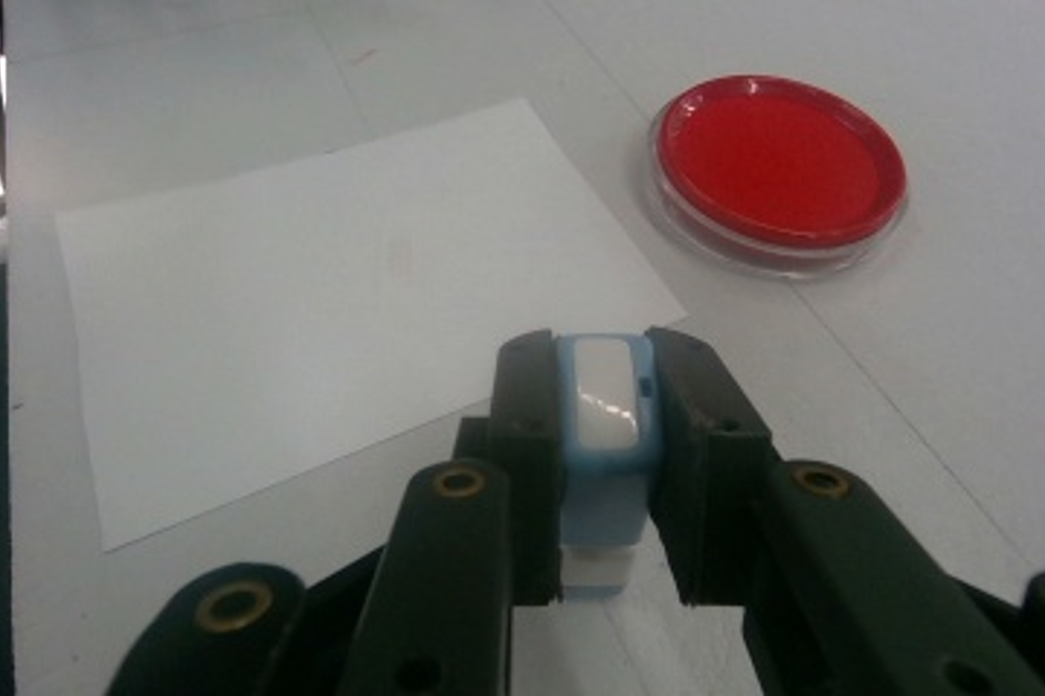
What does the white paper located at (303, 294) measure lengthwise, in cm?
14.9 cm

